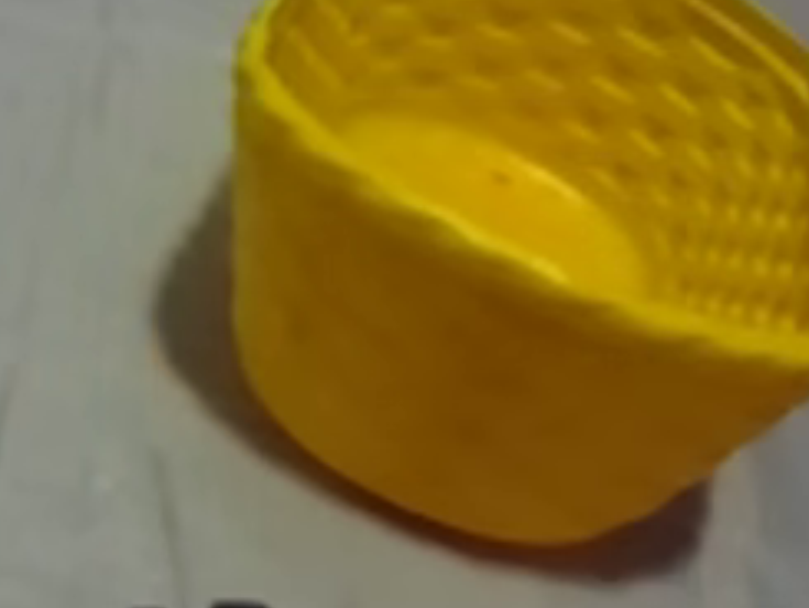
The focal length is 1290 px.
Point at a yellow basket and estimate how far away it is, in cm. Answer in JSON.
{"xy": [553, 289], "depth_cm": 27.3}
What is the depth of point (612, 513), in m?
0.337
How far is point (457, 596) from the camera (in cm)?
34.0
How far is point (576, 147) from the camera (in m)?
0.472
